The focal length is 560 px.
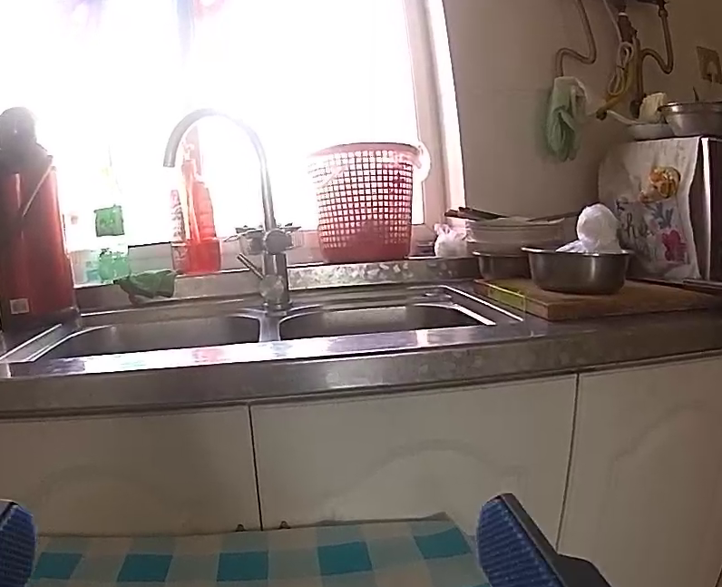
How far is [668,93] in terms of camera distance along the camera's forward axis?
1.156 meters

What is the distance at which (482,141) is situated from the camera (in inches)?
44.73

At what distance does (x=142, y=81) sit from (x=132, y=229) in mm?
352

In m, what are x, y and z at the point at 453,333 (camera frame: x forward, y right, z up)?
(0.656, 0.110, -0.046)

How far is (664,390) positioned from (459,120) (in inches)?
26.93

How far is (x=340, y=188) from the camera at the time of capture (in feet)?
3.450

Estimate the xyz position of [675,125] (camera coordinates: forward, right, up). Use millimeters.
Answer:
(889, 593, 318)

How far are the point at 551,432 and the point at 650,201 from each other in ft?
1.798

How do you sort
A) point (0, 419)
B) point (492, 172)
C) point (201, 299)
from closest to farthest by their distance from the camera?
point (0, 419) < point (201, 299) < point (492, 172)

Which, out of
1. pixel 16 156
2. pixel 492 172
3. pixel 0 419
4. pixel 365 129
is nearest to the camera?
pixel 0 419

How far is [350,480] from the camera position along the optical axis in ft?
2.075

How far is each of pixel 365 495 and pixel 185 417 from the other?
23.3 cm

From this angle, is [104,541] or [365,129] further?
[365,129]

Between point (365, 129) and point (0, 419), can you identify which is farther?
point (365, 129)

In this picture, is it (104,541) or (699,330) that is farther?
(699,330)

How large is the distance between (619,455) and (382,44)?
3.271 feet

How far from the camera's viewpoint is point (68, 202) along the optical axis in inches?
41.60

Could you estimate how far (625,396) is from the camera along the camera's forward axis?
2.218ft

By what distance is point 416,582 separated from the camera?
1.680ft

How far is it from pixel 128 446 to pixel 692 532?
0.863 metres

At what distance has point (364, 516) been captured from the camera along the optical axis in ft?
2.107

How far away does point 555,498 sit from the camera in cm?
68.2

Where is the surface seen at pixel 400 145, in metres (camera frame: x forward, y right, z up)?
(1.031, 0.080, 0.278)
